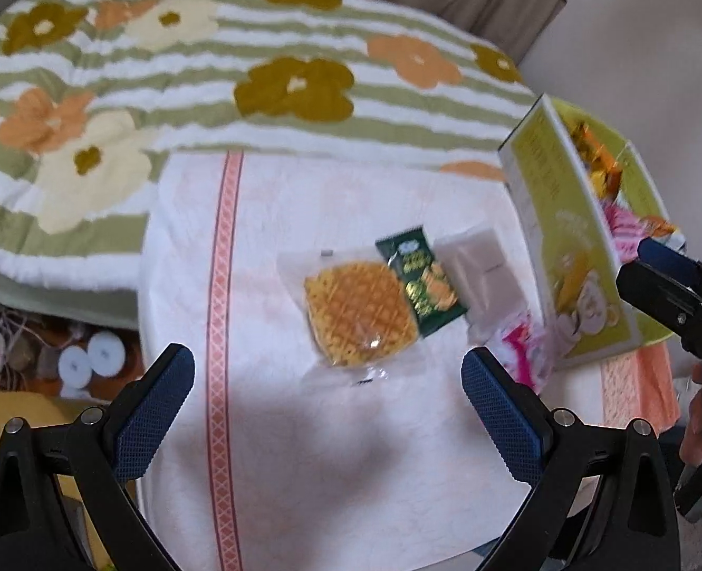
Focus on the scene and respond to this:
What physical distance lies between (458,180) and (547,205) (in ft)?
0.38

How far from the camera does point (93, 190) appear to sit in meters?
0.38

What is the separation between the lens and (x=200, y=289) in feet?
0.81

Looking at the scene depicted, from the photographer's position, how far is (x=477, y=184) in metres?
0.38

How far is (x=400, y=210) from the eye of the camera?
1.075 ft

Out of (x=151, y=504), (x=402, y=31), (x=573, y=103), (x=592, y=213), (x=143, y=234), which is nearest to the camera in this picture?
(x=151, y=504)

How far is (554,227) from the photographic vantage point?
0.31 m

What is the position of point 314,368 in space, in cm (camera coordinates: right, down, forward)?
(-2.9, 6.7, 25.3)

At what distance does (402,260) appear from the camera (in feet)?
0.99

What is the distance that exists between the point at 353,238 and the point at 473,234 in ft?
0.43

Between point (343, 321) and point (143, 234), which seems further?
point (143, 234)

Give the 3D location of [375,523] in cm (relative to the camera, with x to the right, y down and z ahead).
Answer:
(2.5, 20.2, 21.9)

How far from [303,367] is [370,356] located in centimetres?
5.5

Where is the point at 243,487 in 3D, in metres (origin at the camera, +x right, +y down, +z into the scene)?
(-0.078, 0.158, 0.205)

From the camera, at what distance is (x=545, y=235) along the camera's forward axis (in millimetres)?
327

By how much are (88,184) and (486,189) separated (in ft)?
1.99

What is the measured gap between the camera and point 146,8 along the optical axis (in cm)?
55.2

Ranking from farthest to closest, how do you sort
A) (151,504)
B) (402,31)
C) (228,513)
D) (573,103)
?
(573,103) → (402,31) → (228,513) → (151,504)

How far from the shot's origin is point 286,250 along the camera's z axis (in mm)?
280

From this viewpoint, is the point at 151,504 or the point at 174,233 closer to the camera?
the point at 151,504

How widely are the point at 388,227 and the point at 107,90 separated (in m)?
0.70

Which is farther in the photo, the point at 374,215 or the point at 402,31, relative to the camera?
the point at 402,31

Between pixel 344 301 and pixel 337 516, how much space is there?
0.592 ft
